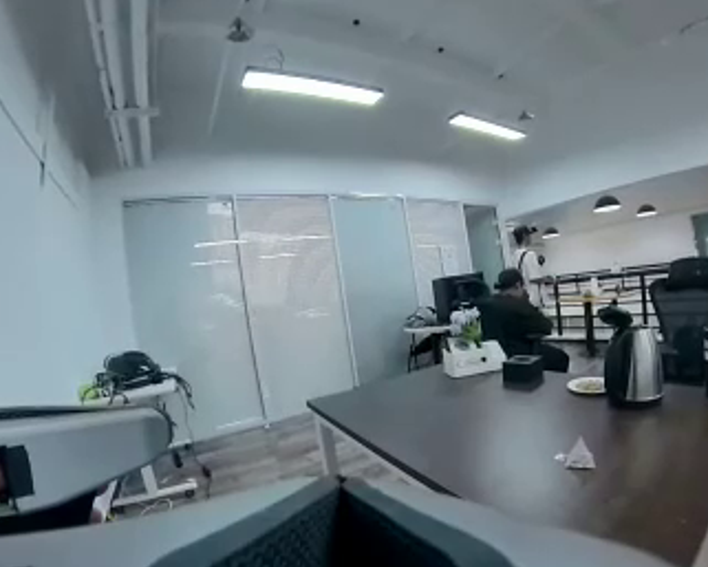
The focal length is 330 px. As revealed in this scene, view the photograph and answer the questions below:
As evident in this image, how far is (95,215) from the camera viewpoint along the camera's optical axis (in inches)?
103.08

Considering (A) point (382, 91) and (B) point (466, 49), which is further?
(B) point (466, 49)

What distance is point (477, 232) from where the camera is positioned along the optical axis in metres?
5.226

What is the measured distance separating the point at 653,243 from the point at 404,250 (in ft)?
12.193

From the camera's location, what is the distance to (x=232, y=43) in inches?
76.53

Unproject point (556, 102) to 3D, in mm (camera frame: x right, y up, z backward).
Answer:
(2912, 2671, -4165)

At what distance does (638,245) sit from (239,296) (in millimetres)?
5492

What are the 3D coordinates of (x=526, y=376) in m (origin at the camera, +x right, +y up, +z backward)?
(0.613, -0.319, -1.075)

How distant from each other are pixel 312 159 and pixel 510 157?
3357 millimetres

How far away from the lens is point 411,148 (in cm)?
455.6

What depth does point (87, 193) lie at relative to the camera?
2.486 meters

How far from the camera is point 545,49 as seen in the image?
330.4cm

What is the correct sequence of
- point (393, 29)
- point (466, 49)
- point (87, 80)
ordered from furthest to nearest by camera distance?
1. point (466, 49)
2. point (393, 29)
3. point (87, 80)

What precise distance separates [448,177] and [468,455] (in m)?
4.811

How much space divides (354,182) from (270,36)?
187.1cm

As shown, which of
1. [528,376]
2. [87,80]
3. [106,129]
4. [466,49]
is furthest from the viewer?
[466,49]

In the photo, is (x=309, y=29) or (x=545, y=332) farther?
(x=309, y=29)

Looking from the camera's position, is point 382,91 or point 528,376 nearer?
point 528,376

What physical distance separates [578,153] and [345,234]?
3527mm

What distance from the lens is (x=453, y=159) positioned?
16.290 feet

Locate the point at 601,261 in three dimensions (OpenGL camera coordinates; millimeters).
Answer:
(3898, 423, -4609)

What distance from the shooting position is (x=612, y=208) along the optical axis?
444.9 centimetres

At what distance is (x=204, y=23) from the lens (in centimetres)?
226.4
